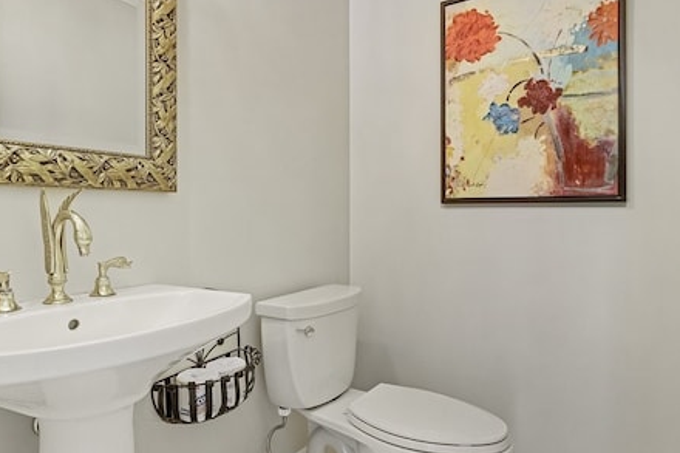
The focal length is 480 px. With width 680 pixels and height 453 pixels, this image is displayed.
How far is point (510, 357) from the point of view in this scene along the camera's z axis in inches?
72.5

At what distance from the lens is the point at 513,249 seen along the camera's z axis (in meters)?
1.82

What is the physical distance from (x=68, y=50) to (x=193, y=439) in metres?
1.15

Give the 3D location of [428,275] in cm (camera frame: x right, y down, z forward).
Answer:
(35, 20, 199)

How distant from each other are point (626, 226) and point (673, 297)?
0.25m

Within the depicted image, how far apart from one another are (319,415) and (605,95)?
1.41 m

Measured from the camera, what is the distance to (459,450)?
1341 millimetres

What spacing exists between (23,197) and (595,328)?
5.71 ft

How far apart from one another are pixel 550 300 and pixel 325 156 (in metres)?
1.00

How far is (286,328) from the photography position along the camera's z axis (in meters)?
1.55

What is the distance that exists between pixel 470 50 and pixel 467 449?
4.53 feet

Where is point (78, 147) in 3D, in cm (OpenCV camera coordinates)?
(-64, -19, 112)

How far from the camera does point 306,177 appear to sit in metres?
1.89

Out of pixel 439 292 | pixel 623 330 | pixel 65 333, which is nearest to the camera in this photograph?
pixel 65 333

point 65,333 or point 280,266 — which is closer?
point 65,333

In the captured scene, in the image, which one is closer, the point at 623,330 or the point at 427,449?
the point at 427,449

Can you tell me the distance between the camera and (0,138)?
98cm

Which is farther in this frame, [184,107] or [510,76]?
[510,76]

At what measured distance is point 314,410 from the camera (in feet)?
5.43

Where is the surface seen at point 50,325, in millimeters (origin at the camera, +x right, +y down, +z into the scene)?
(-593, 201, 948)

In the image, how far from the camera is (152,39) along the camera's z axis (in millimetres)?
1258

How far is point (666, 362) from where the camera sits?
1593 mm

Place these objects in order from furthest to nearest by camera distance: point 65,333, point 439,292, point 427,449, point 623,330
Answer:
point 439,292 → point 623,330 → point 427,449 → point 65,333
